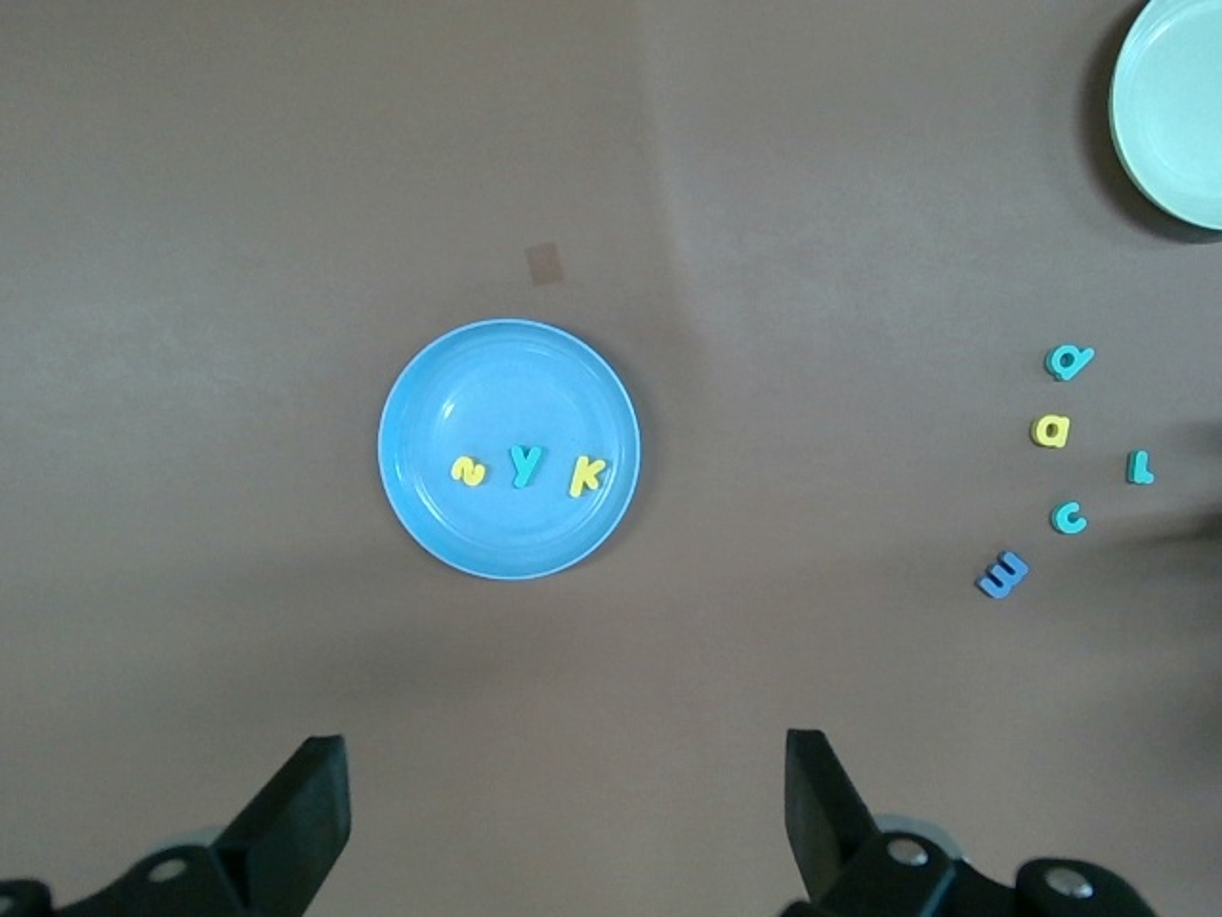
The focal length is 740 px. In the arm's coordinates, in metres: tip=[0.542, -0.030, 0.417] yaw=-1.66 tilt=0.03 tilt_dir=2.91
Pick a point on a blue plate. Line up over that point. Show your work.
Blue plate: at (499, 386)
Going straight down, the gripper lands at: (606, 485)
Error right in the picture ≈ -0.082 m
Error up in the picture ≈ 0.078 m
Picture right, in the arm's axes = (cos(yaw), sin(yaw)) = (cos(-1.66), sin(-1.66)) = (-0.089, -0.996)
Picture up, in the arm's axes = (-sin(yaw), cos(yaw)) = (0.996, -0.089)
Move = error right × picture right + error up × picture up = -0.082 × (-0.089, -0.996) + 0.078 × (0.996, -0.089) = (0.085, 0.075) m
New position = tip + move = (0.542, -0.030) + (0.085, 0.075) = (0.627, 0.045) m
Distance to move = √(0.085² + 0.075²) = 0.113 m
Lined up to begin with (within 0.02 m)? 0.113 ≥ 0.02, so no
